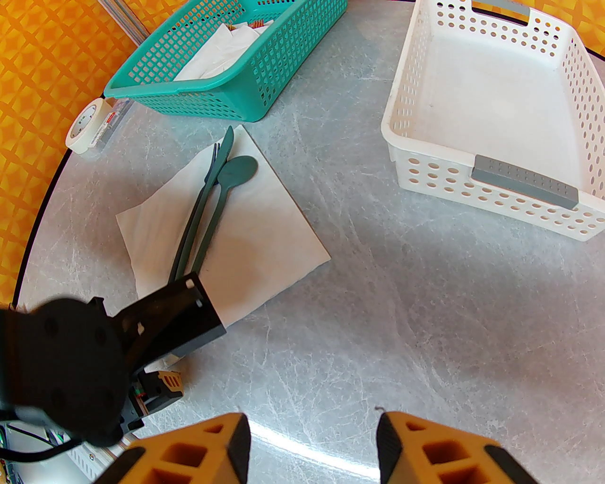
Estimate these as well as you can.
**Question:** To drag the teal basket seen at (242, 93) across to the teal spoon seen at (240, 168), does it go up or down in the image?
**Answer:** down

**Question:** So, is the teal basket seen at (242, 93) currently left of my fingers?
**Answer:** yes

**Question:** What's the horizontal direction, as seen in this image, that the teal spoon seen at (240, 168) should be moved to line up with the gripper?
**Answer:** right

